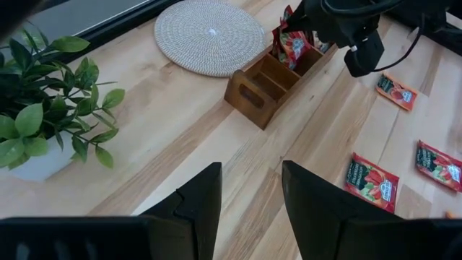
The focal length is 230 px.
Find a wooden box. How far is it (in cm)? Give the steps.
Pixel: (278, 79)
Edges: (261, 54), (297, 88)
Apparent size = sqrt((297 - 261)^2 + (88 - 54)^2) = 50 px
Physical size ≈ 7.6 cm
Distance = focal length * physical size / apparent size = 230 * 7.6 / 50 = 35.0 cm
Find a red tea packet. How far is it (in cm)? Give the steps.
Pixel: (371, 183)
Edges: (348, 170), (396, 194)
Apparent size = sqrt((396 - 348)^2 + (194 - 170)^2) = 54 px
Physical size ≈ 7.4 cm
Distance = focal length * physical size / apparent size = 230 * 7.4 / 54 = 31.5 cm
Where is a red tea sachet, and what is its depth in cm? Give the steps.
Pixel: (392, 89)
Edges: (378, 81), (413, 101)
Apparent size = sqrt((413 - 378)^2 + (101 - 81)^2) = 40 px
Physical size ≈ 7.4 cm
Distance = focal length * physical size / apparent size = 230 * 7.4 / 40 = 42.5 cm
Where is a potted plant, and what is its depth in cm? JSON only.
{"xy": [48, 102], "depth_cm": 20.3}
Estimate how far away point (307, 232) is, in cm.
7.9
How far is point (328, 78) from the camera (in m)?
0.426
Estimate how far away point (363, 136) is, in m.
0.374
